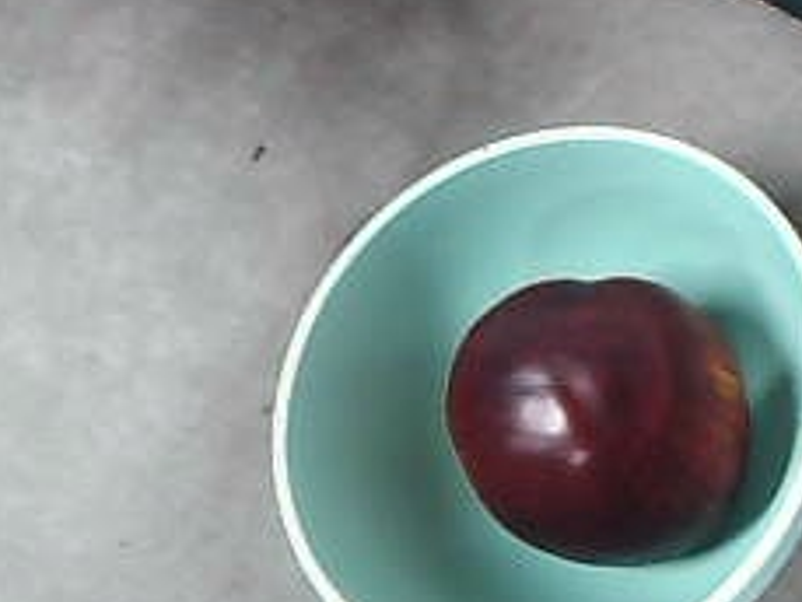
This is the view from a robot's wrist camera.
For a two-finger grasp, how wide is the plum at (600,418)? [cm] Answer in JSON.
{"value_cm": 6.3}
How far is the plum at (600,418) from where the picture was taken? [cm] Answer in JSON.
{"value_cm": 30.4}
